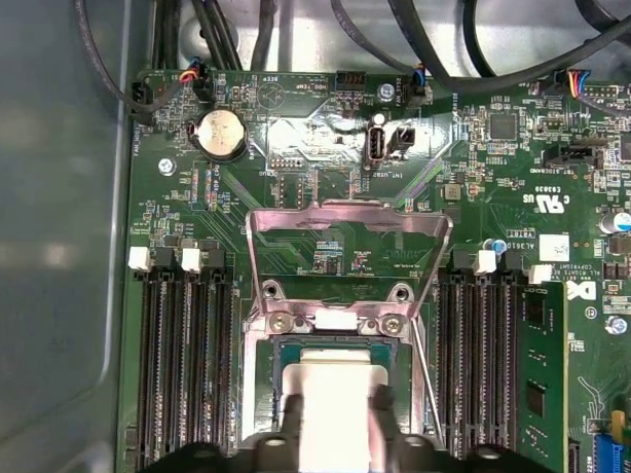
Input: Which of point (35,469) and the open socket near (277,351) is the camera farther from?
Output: The open socket near (277,351).
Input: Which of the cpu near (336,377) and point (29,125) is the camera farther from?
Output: The cpu near (336,377).
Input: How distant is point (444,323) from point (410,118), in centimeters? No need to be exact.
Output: 9 cm.
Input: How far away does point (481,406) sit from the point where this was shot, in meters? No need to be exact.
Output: 0.17 m.
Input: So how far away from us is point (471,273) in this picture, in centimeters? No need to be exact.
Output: 17 cm.
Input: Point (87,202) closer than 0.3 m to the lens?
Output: Yes.
